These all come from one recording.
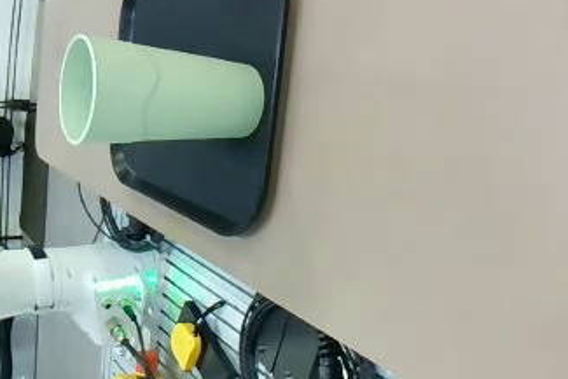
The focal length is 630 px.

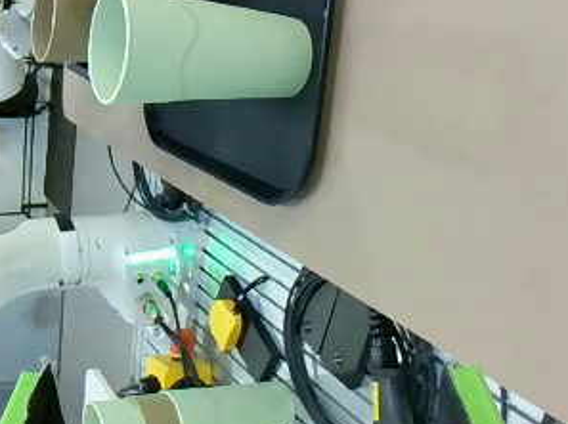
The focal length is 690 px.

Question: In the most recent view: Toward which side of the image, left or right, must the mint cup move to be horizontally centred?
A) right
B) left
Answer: A) right

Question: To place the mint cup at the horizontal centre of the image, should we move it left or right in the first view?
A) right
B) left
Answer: A) right

